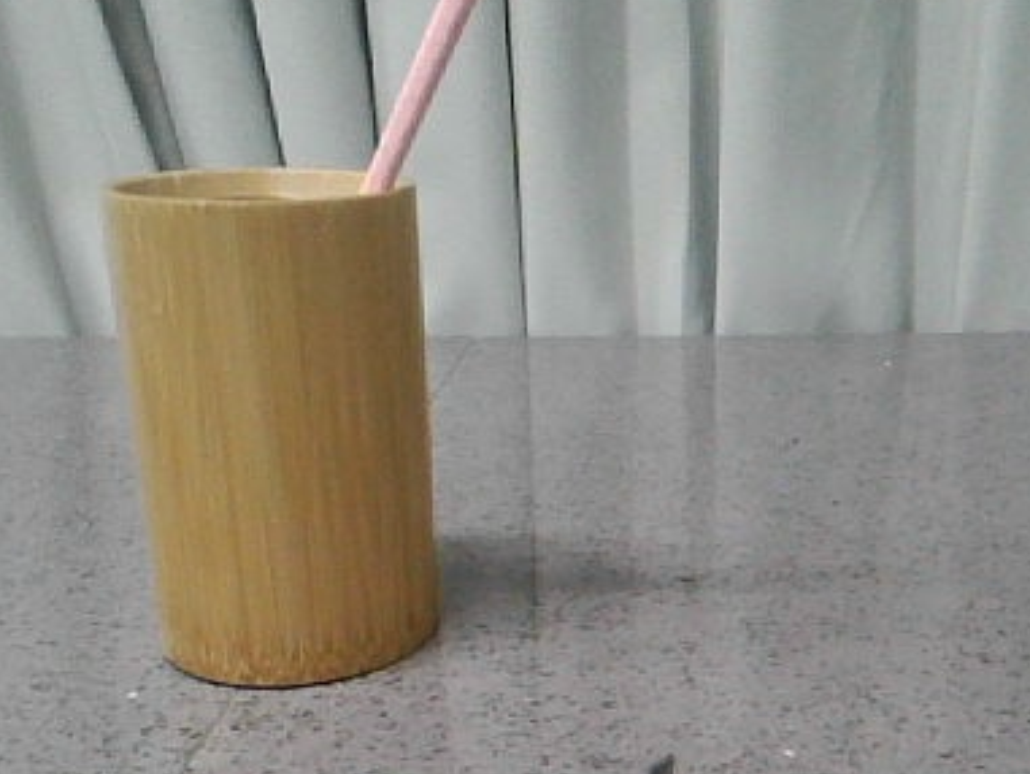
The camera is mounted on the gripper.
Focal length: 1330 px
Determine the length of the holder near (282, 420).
around 14.8 centimeters
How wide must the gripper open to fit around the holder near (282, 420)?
around 7.5 centimeters
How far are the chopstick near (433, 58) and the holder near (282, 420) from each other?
around 9.7 centimeters
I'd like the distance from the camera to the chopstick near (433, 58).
around 32.8 centimeters
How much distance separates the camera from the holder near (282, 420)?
around 33.7 centimeters
